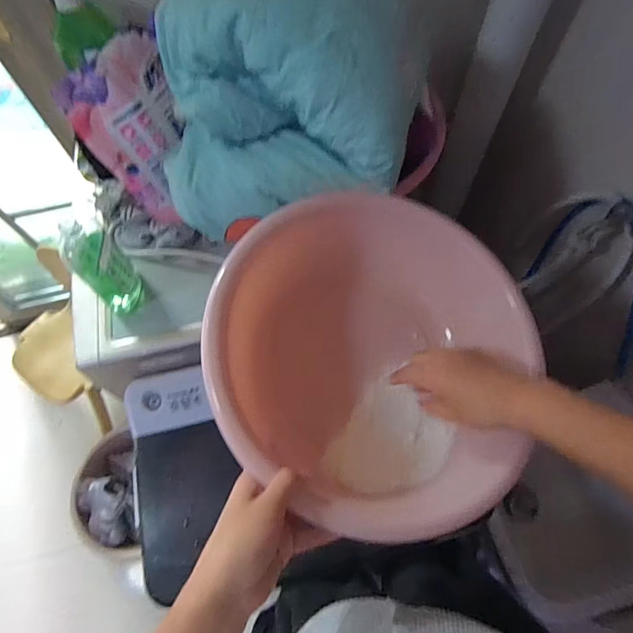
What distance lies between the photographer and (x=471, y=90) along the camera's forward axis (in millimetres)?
968

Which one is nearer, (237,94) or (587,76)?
(237,94)

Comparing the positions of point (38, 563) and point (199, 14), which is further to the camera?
point (38, 563)

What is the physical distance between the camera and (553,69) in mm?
945

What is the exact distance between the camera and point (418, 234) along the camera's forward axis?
1.588 ft

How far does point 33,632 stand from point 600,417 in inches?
65.49

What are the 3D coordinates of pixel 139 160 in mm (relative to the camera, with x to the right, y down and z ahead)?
(-264, -233, 621)

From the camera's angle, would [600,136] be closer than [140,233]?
No

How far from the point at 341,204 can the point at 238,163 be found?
16.6cm

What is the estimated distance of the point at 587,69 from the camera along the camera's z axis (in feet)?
2.928

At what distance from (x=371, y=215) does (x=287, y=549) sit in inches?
13.61

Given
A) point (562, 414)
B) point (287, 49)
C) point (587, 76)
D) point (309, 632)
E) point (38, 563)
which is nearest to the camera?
point (562, 414)

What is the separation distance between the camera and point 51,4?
0.679m

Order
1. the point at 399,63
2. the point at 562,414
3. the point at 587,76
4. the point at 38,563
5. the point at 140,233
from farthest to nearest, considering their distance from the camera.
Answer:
the point at 38,563 → the point at 587,76 → the point at 140,233 → the point at 399,63 → the point at 562,414

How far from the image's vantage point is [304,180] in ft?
1.732

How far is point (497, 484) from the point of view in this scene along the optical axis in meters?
0.380

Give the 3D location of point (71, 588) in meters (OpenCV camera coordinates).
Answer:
(-0.773, 0.860, 1.315)

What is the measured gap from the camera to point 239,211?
0.568m

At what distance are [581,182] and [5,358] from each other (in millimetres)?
1938

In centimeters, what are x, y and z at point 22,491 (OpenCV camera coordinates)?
(-99.4, 59.0, 140.8)

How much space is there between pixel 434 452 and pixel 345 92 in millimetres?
415

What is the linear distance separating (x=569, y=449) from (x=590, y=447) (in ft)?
0.049

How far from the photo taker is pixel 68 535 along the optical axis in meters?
1.383
